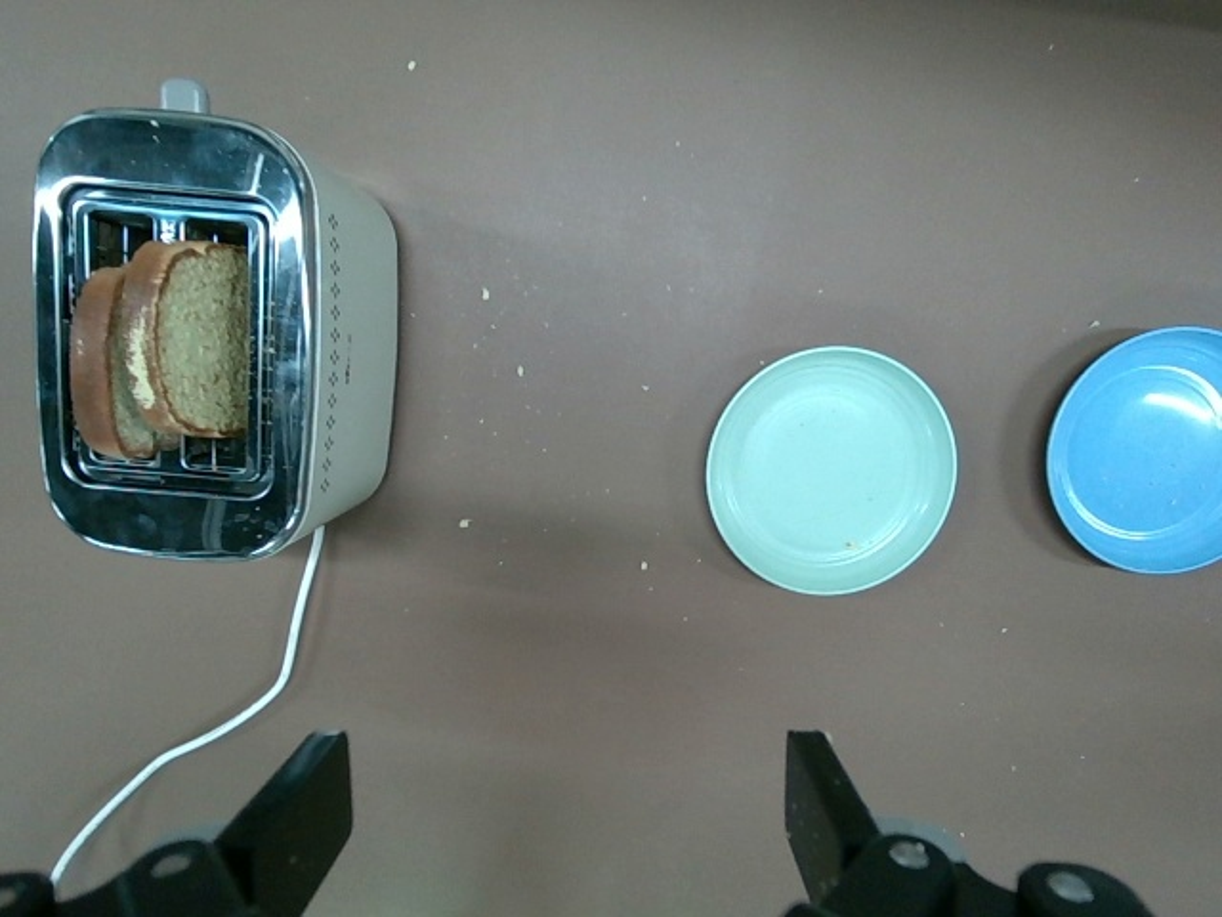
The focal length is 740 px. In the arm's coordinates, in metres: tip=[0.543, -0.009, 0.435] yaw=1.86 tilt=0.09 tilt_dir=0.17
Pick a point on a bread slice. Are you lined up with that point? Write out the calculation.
Bread slice: pixel (188, 287)
Spot straight below the gripper: (610, 448)
Gap right in the picture ≈ -0.214 m
Gap up in the picture ≈ 0.120 m
Picture right, in the arm's axes = (cos(yaw), sin(yaw)) = (cos(1.86), sin(1.86)) = (-0.285, 0.958)
Picture up, in the arm's axes = (-sin(yaw), cos(yaw)) = (-0.958, -0.285)
Move = gap right × picture right + gap up × picture up = -0.214 × (-0.285, 0.958) + 0.120 × (-0.958, -0.285) = (-0.054, -0.239) m
New position = tip + move = (0.543, -0.009) + (-0.054, -0.239) = (0.489, -0.248) m
Distance to move = √((-0.054)² + (-0.239)²) = 0.245 m
Lined up (within 0.02 m)? 0.245 ≥ 0.02, so no
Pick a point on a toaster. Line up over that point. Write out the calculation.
Toaster: pixel (128, 176)
Spot straight below the gripper: (610, 448)
Gap right in the picture ≈ -0.250 m
Gap up in the picture ≈ 0.180 m
Picture right, in the arm's axes = (cos(yaw), sin(yaw)) = (cos(1.86), sin(1.86)) = (-0.285, 0.958)
Picture up, in the arm's axes = (-sin(yaw), cos(yaw)) = (-0.958, -0.285)
Move = gap right × picture right + gap up × picture up = -0.250 × (-0.285, 0.958) + 0.180 × (-0.958, -0.285) = (-0.101, -0.291) m
New position = tip + move = (0.543, -0.009) + (-0.101, -0.291) = (0.442, -0.300) m
Distance to move = √((-0.101)² + (-0.291)²) = 0.308 m
Lined up before moving (within 0.02 m)? 0.308 ≥ 0.02, so no
